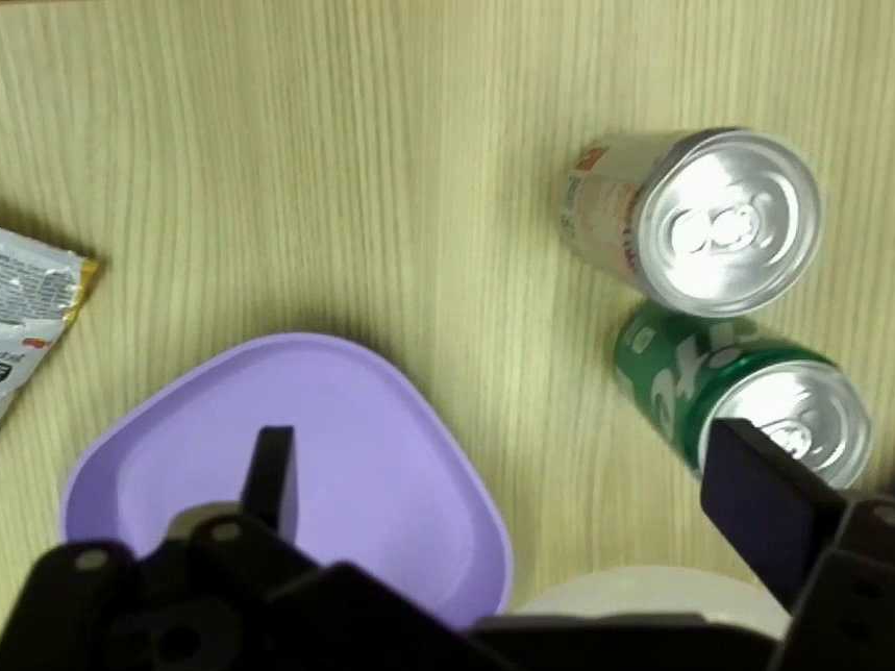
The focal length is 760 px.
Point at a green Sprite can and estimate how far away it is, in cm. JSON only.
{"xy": [705, 368], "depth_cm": 25.7}
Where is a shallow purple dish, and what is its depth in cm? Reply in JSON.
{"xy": [399, 514], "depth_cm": 36.6}
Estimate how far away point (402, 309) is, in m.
0.342
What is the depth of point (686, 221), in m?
0.227
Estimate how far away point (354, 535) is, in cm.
37.0
